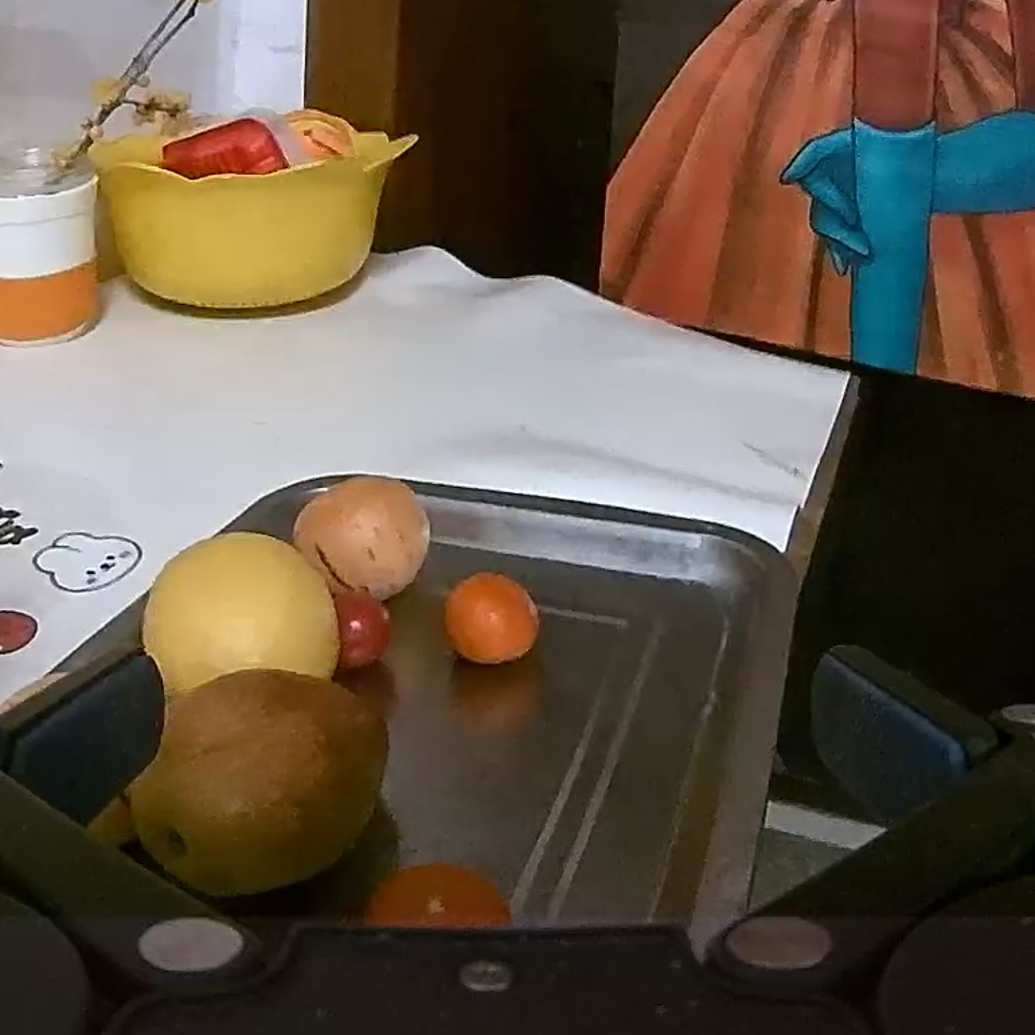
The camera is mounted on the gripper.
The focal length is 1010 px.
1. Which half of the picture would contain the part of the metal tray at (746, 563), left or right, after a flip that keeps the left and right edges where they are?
Right.
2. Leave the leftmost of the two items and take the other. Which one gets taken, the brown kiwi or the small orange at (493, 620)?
The small orange.
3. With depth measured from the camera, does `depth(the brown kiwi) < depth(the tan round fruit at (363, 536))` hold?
Yes.
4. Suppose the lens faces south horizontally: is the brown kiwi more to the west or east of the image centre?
East.
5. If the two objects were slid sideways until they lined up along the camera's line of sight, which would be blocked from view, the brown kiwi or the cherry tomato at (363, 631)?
The cherry tomato.
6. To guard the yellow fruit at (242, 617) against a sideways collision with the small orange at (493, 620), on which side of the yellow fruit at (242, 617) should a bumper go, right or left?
Right.
